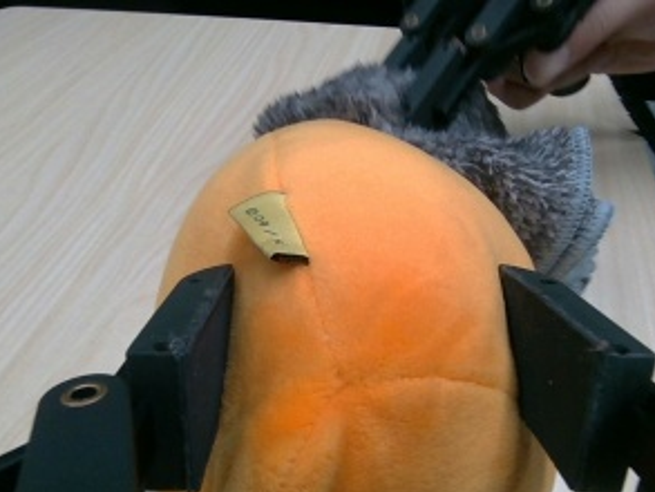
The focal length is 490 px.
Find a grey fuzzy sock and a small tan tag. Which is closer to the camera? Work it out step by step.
Grey fuzzy sock: pixel (530, 171), depth ≈ 15.2 cm
Small tan tag: pixel (264, 218), depth ≈ 9.1 cm
Compare the depths: 9.1 < 15.2
Answer: small tan tag
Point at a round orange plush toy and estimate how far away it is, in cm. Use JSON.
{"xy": [376, 441], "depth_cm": 7.9}
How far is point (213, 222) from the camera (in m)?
0.102
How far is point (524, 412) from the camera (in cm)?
8.7
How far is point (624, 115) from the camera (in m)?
0.322
